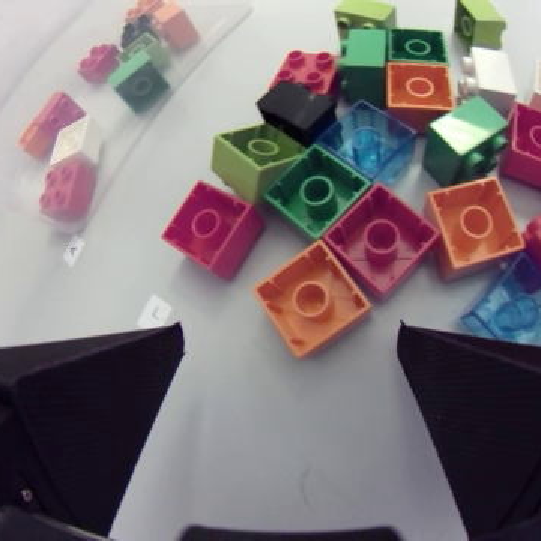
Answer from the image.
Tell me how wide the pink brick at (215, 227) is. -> 3.7cm
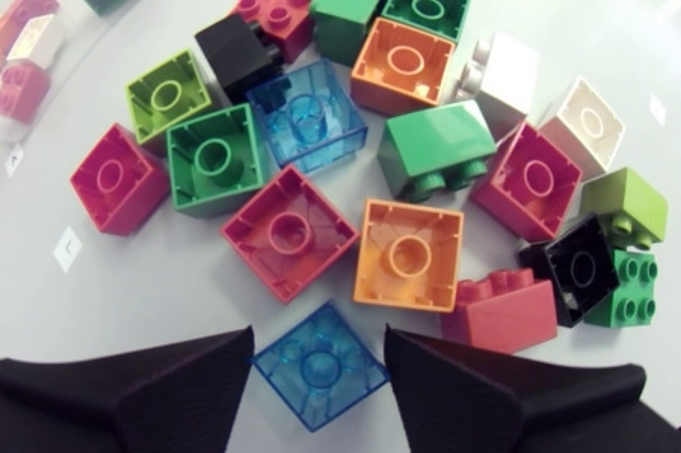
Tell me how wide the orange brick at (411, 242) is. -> 3.1cm
